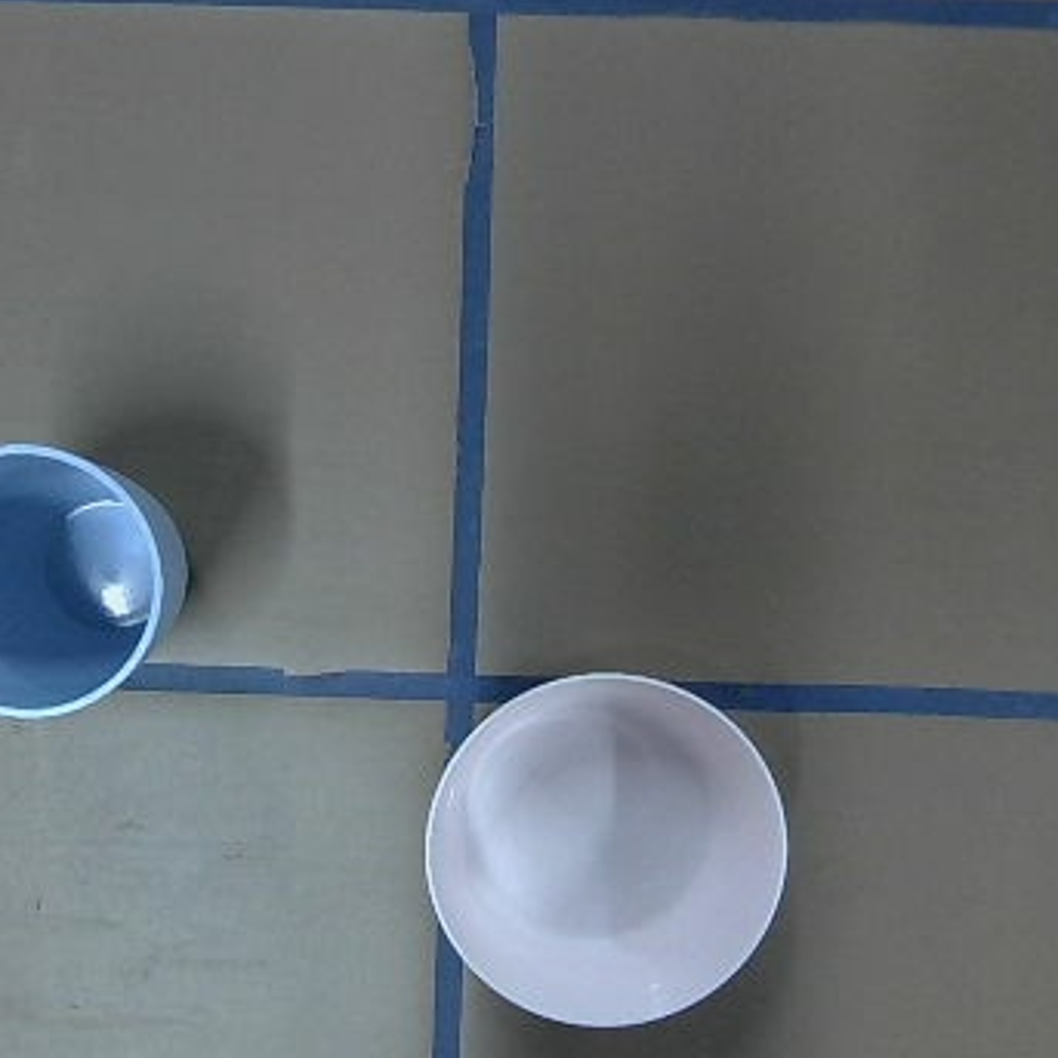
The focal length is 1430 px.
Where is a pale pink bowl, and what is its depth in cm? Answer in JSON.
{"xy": [606, 849], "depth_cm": 51.6}
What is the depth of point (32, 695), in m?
0.44
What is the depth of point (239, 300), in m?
0.50
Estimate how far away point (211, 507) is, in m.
0.51
